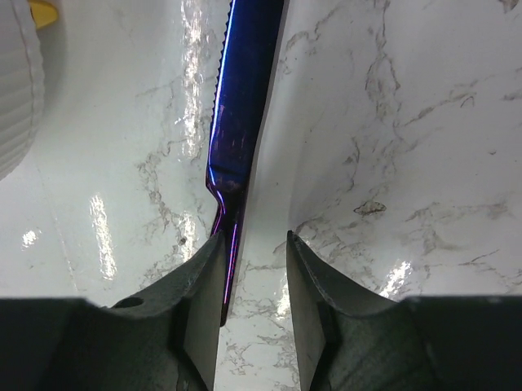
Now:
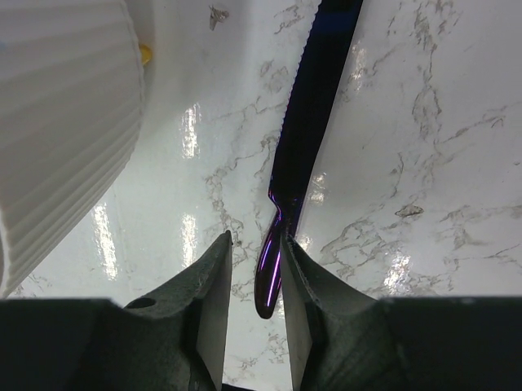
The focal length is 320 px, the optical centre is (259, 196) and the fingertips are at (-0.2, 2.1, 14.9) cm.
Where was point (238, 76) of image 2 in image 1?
[160, 41]
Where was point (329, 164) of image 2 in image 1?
[273, 150]
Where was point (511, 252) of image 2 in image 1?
[490, 258]
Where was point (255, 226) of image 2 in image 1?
[198, 222]
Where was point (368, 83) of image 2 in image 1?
[310, 50]
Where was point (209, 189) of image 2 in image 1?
[143, 178]
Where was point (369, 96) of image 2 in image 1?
[313, 67]
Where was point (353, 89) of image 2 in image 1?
[294, 57]
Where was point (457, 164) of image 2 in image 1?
[422, 152]
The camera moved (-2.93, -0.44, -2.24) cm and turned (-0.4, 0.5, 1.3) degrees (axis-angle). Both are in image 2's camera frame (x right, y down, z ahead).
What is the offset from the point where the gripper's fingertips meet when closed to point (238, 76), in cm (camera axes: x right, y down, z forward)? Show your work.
Same point in image 1: (160, 41)
Lens distortion: small
Corrected for the turn = (160, 41) rotated by (0.4, -0.5, -1.3) degrees = (153, 40)
Parallax in x = 153 - 238 = -85 px
Pixels from centre = 153 - 259 = -106 px
Depth = (focal length * move right - pixels from centre * move ahead) / parallax = (320 * (-2.93) - (-106) * (-2.24)) / (-85) = (-937.6 - 237.44) / (-85) = -1175.04 / (-85) = 13.8 cm
Right of the camera = (x - centre x) * depth / focal length = (238 - 259) * 13.8 / 320 = -0.9 cm
Down from the camera = (y - centre y) * depth / focal length = (76 - 196) * 13.8 / 320 = -5.2 cm
Offset = (right, down, depth) - fingertips = (-0.9, -5.2, 13.8) - (-0.2, 2.1, 14.9) = (-0.7, -7.3, -1.1) cm
Between the fingers? no
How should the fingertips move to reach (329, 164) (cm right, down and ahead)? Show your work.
Same point in image 1: (273, 150)
Lens distortion: small
Corrected for the turn = (273, 150) rotated by (0.4, -0.5, -1.3) degrees = (269, 147)
Parallax in x = 269 - 329 = -60 px
Pixels from centre = 269 - 259 = 10 px
Depth = (focal length * move right - pixels from centre * move ahead) / parallax = (320 * (-2.93) - 10 * (-2.24)) / (-60) = (-937.6 - (-22.4)) / (-60) = -915.2 / (-60) = 15.3 cm
Right of the camera = (x - centre x) * depth / focal length = (329 - 259) * 15.3 / 320 = 3.3 cm
Down from the camera = (y - centre y) * depth / focal length = (164 - 196) * 15.3 / 320 = -1.5 cm
Offset = (right, down, depth) - fingertips = (3.3, -1.5, 15.3) - (-0.2, 2.1, 14.9) = (3.5, -3.6, 0.4) cm
Between the fingers? no
